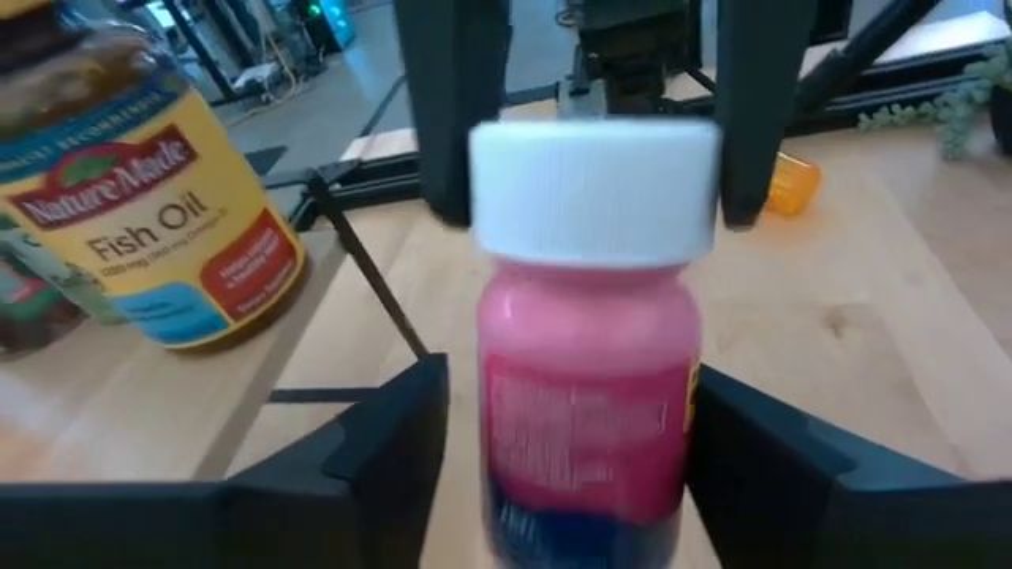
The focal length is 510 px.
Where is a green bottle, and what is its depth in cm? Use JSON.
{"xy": [48, 269], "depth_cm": 21.9}
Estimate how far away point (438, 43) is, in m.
0.083
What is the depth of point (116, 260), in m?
0.169
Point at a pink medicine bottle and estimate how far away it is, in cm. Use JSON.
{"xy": [595, 188], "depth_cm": 6.8}
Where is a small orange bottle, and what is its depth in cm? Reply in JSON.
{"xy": [796, 182], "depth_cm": 37.5}
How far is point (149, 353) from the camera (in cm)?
22.0
